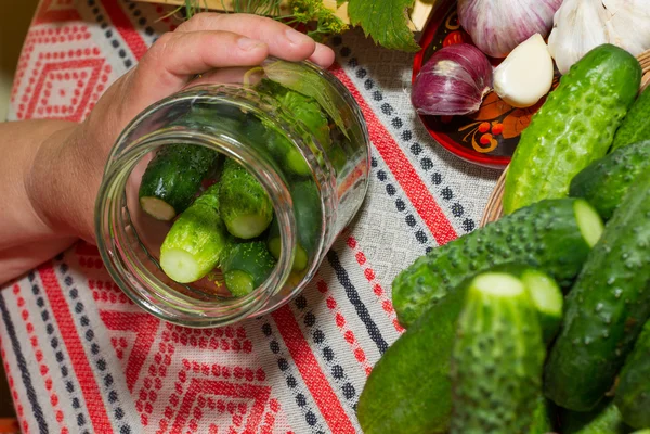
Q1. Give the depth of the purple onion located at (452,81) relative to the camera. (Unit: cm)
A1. 52.6 cm

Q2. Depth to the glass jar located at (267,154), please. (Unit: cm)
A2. 46.1 cm

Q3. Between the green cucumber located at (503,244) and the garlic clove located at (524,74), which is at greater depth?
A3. the garlic clove

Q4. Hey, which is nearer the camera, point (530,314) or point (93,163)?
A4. point (530,314)

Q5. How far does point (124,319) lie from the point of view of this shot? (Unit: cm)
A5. 63.1 cm

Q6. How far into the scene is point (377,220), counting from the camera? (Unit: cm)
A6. 57.0 cm

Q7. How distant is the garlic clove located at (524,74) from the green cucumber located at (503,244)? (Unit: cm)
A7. 11.4 cm

